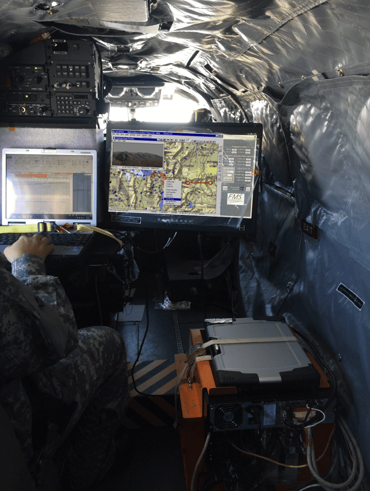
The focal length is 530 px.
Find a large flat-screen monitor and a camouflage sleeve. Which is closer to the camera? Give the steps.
Large flat-screen monitor: pixel (185, 176), depth ≈ 197.7 cm
Camouflage sleeve: pixel (46, 288), depth ≈ 151.4 cm
Depths: 151.4 < 197.7
Closer: camouflage sleeve
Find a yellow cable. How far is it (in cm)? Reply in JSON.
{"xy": [286, 465], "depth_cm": 156.6}
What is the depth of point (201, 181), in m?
1.97
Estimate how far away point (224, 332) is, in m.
1.75
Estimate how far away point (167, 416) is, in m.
1.97
